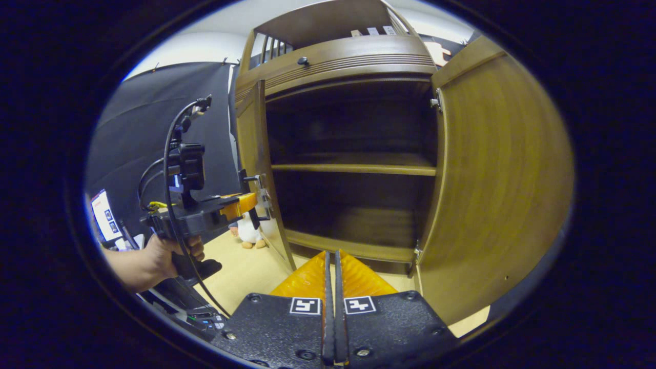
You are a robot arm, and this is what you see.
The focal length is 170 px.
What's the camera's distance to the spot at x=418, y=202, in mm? Roughly 519 millimeters from the viewpoint.
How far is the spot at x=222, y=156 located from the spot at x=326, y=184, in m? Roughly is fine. I get 0.78 meters.
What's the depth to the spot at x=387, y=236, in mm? Approximately 465 millimeters.
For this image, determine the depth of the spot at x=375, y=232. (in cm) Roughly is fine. That's 49 centimeters.
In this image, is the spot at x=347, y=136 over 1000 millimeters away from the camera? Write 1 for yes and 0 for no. 0
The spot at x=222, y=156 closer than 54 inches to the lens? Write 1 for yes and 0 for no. 1
